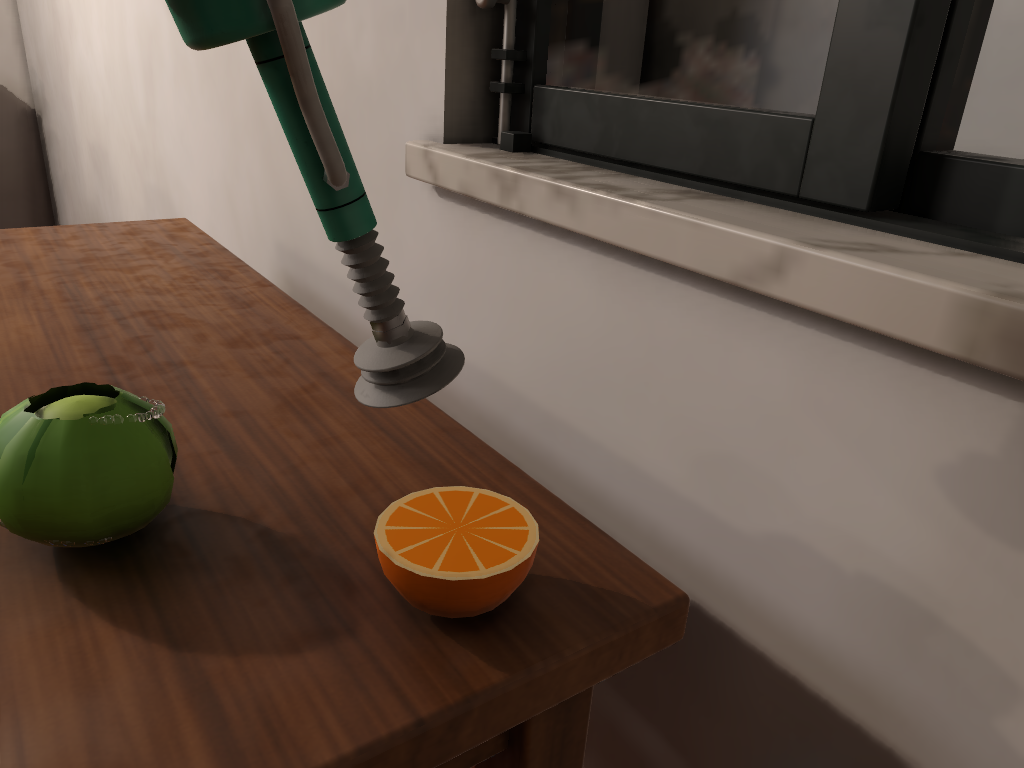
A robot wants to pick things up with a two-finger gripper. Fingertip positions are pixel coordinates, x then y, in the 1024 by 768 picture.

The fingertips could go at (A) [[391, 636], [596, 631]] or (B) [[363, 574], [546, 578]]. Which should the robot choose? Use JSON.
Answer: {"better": "B", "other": "slips"}

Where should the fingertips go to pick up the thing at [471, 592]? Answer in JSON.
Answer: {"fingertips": [[354, 576], [555, 581]]}

